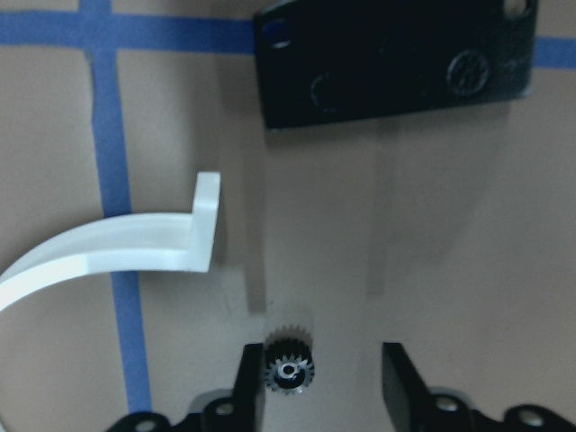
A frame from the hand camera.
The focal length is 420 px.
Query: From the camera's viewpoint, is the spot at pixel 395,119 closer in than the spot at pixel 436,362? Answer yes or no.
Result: Yes
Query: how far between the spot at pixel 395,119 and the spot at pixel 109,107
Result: 9.7 cm
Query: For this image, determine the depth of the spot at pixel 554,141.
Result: 16.0 cm
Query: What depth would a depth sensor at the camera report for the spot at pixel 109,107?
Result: 13.5 cm
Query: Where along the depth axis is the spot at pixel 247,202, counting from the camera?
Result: 15.4 cm
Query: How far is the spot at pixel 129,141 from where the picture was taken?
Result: 14.0 cm
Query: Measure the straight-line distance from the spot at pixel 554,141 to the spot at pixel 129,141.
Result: 15.7 cm
